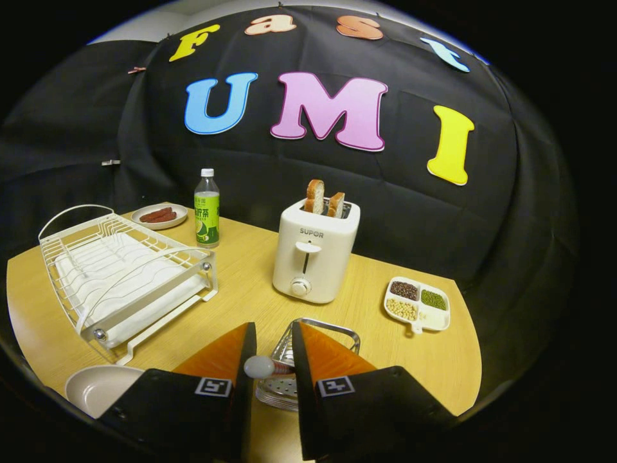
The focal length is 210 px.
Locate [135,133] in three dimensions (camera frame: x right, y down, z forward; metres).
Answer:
(-0.795, -0.569, 0.643)

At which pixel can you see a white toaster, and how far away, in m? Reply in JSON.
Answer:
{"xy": [315, 254], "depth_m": 0.315}

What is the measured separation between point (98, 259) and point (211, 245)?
307 mm

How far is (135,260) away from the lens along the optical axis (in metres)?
0.341

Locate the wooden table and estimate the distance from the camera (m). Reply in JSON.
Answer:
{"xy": [246, 289], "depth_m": 0.367}

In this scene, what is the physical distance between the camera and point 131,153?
2.222ft

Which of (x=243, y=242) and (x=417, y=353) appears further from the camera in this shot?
(x=243, y=242)

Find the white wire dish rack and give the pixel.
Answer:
(124, 276)

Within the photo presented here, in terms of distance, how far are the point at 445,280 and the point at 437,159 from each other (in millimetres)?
407

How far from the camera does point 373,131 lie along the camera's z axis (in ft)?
1.729

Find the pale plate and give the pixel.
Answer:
(98, 386)

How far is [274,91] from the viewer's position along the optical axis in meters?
0.519

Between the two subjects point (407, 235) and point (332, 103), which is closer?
point (332, 103)

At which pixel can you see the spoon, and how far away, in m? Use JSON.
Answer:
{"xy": [260, 367], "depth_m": 0.075}

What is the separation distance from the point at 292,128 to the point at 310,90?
16.1 cm

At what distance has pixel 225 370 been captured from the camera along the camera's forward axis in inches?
2.80

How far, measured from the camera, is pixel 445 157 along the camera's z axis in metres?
0.519

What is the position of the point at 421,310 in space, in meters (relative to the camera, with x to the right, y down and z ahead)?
(0.229, 0.171, 0.341)

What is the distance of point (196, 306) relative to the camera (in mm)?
297

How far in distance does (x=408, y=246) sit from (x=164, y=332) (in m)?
0.708

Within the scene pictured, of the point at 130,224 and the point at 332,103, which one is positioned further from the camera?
the point at 332,103

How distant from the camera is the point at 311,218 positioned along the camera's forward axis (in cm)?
31.9

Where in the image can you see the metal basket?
(337, 329)
